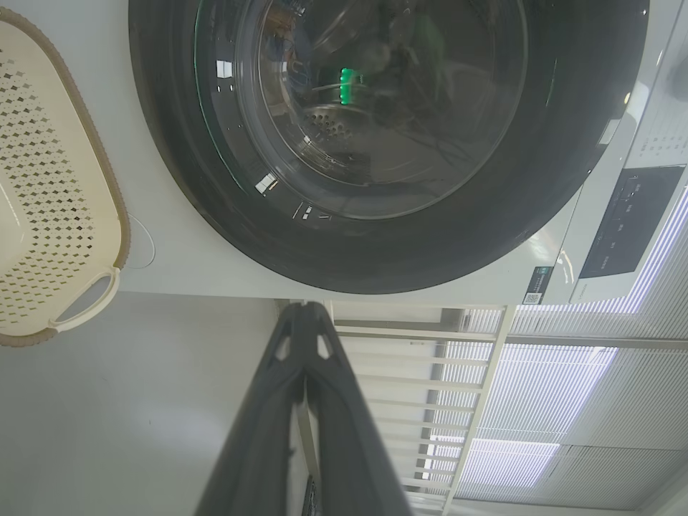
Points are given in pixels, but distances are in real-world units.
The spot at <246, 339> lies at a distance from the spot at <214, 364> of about 25.8 centimetres.
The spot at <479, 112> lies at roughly 35.7 centimetres from the camera.
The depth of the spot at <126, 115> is 38.6 centimetres.
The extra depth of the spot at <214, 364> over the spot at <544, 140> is 63.3 centimetres.
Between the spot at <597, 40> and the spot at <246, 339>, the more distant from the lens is the spot at <246, 339>.
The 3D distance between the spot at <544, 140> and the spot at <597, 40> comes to 8.9 centimetres.
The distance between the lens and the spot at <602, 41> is 28.7 centimetres.
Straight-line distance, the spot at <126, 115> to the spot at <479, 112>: 39.5 centimetres.
